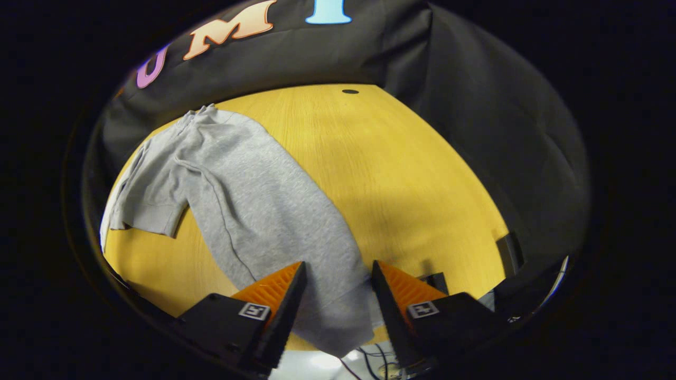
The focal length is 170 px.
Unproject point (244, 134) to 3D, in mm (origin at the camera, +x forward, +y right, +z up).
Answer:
(260, -175, 126)

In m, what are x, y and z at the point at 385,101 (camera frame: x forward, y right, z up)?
(0.398, 0.130, 0.296)

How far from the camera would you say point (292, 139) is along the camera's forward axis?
0.894 feet

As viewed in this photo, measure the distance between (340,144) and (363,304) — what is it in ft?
0.808

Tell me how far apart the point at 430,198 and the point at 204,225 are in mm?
289

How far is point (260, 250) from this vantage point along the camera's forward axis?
14.6cm

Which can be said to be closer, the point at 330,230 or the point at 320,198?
the point at 330,230

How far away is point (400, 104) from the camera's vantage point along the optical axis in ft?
1.284

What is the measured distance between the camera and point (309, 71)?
454 mm

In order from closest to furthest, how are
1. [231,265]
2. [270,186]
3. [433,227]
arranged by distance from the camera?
[231,265], [433,227], [270,186]

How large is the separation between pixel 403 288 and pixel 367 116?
356 mm

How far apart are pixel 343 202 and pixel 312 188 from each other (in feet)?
0.131

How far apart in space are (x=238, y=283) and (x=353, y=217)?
0.144 m

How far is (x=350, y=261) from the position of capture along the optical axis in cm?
14.3

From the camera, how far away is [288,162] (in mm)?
219

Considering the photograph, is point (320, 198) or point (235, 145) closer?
point (320, 198)

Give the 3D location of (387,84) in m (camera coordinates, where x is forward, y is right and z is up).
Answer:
(0.538, 0.199, 0.514)

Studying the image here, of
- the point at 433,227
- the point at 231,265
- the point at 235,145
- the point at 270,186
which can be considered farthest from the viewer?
the point at 235,145

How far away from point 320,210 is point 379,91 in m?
0.523

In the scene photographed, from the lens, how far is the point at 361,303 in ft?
0.392

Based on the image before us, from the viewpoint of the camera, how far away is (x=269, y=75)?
0.430 m

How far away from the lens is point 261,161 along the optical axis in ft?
0.735
